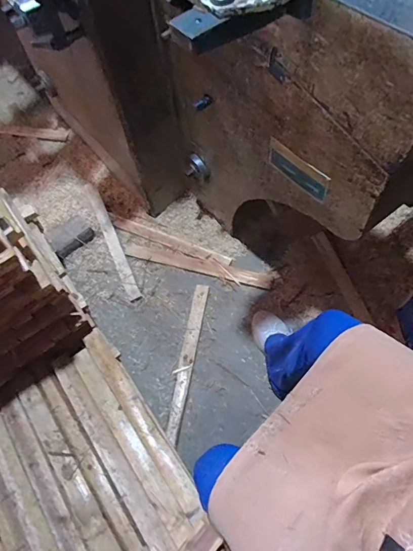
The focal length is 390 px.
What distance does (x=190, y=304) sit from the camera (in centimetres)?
118.9

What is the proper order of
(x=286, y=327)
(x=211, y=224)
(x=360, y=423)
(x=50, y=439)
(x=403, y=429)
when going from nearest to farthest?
(x=403, y=429) < (x=360, y=423) < (x=50, y=439) < (x=286, y=327) < (x=211, y=224)

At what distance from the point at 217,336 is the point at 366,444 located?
1.898ft

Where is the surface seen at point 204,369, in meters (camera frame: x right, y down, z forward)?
(-0.006, 0.258, 1.085)

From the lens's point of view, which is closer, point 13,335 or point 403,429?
point 403,429

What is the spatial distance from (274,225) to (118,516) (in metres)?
0.904

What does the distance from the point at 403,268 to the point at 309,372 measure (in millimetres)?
624

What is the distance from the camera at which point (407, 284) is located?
109.0cm

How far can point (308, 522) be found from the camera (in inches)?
19.78

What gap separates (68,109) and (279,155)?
2.947 feet

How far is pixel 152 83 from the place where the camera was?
0.971 metres

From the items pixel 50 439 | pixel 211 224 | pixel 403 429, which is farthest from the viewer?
pixel 211 224

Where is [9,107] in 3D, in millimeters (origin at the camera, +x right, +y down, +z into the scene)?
(-824, -701, 1649)

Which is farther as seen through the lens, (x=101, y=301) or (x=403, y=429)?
(x=101, y=301)

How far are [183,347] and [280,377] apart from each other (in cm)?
30.0

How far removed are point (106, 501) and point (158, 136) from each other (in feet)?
2.894

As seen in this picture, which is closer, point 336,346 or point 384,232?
point 336,346

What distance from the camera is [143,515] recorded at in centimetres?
71.3

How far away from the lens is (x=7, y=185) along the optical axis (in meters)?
1.456

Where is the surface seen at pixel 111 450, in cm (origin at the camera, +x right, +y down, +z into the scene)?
(-18.7, 34.3, 77.3)

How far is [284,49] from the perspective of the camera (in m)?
0.624

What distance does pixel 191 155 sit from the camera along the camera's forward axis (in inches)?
44.64

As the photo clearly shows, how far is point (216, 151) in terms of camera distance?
1023 mm
